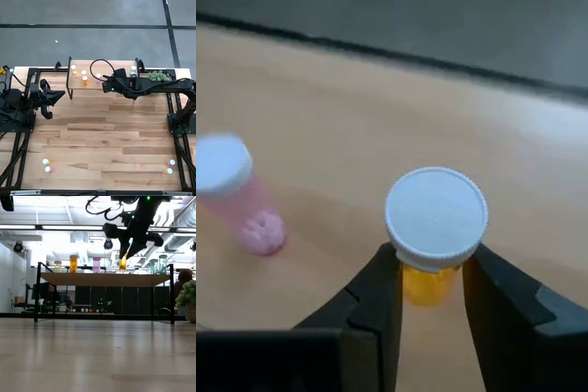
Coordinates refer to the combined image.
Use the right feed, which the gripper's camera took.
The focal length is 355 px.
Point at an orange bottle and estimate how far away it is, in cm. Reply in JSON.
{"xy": [434, 234], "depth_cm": 8.1}
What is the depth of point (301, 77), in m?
0.25
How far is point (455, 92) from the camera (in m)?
0.24
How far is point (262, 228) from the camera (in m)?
0.16
